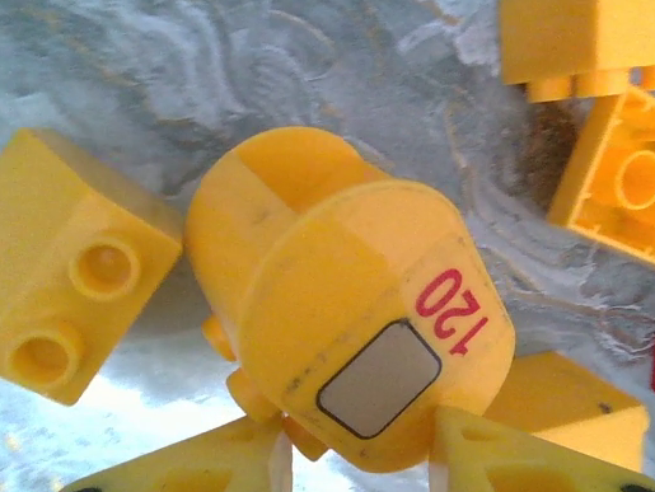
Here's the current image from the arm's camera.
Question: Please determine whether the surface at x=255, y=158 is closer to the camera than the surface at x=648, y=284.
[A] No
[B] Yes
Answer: [B]

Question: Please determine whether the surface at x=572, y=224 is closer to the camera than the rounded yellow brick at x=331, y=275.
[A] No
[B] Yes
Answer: [A]

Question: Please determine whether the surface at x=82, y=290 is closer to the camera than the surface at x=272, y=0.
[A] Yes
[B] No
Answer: [A]

